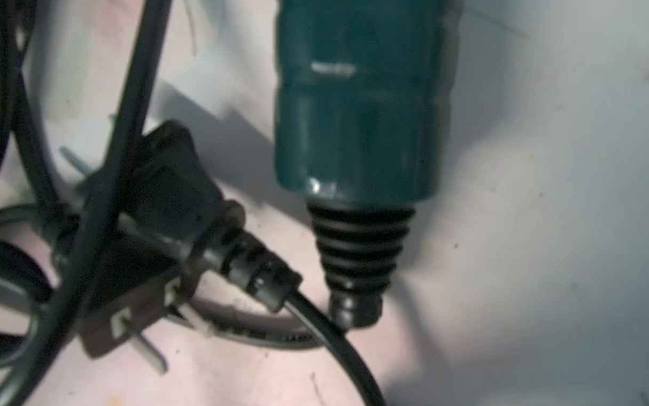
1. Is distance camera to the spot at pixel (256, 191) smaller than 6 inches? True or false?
True
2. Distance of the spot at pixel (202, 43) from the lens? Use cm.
9.8
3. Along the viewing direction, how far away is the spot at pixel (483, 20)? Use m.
0.078
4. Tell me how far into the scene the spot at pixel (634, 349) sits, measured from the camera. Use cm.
7.5
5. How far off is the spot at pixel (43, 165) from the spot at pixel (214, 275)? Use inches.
2.2
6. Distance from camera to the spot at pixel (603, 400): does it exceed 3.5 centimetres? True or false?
True
